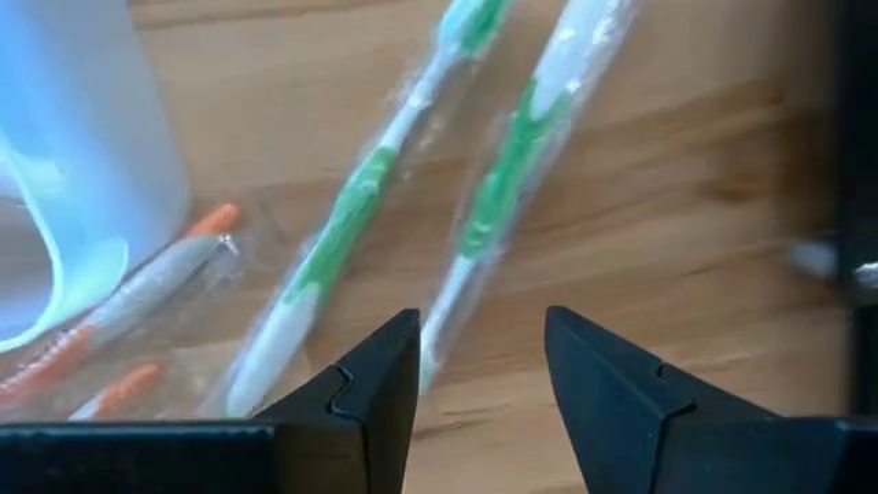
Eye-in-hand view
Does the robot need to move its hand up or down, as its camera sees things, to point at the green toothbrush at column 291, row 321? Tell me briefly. In the picture, down.
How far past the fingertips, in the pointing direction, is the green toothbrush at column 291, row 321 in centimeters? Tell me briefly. Around 4.1 centimeters forward.
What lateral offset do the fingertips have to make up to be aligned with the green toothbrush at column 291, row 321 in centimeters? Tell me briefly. Maybe 6.6 centimeters to the left.
